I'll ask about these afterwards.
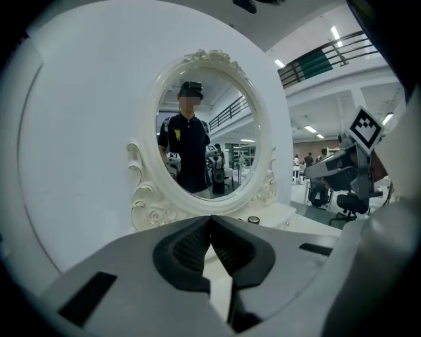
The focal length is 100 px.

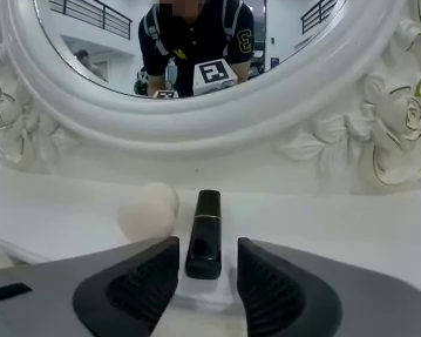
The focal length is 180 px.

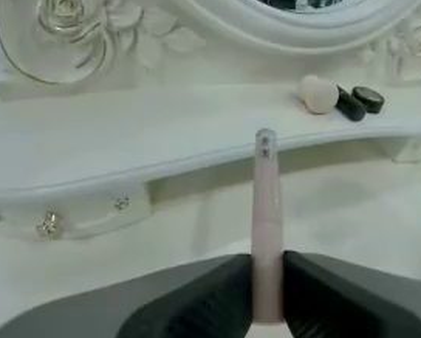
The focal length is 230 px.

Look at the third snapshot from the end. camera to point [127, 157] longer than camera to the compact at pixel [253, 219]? No.
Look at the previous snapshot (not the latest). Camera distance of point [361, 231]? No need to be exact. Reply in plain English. Point [361, 231] appears at a camera distance of 13 cm.
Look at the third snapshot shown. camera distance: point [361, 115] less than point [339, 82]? Yes.
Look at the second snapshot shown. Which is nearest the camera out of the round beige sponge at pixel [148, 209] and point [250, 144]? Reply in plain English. Comparing how far the round beige sponge at pixel [148, 209] and point [250, 144] are from the camera, the nearer is the round beige sponge at pixel [148, 209].
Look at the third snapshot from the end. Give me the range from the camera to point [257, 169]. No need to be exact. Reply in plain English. The distance from the camera to point [257, 169] is 44 cm.
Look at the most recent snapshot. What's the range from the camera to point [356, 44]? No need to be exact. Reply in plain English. Looking through the camera, point [356, 44] is about 25 cm away.
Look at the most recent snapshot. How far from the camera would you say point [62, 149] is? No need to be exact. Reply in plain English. The depth at point [62, 149] is 19 cm.
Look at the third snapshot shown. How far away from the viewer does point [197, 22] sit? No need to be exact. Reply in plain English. From the lens, point [197, 22] is about 22 cm away.
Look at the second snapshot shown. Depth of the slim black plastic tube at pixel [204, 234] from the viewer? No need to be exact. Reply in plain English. The slim black plastic tube at pixel [204, 234] is at a depth of 12 cm.
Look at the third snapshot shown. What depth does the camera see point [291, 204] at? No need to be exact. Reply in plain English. Point [291, 204] sits 28 cm from the camera.
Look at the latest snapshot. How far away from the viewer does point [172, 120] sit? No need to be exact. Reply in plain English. The range from the camera to point [172, 120] is 23 cm.
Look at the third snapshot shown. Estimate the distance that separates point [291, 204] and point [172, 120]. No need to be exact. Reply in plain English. The distance separating point [291, 204] and point [172, 120] is roughly 17 cm.
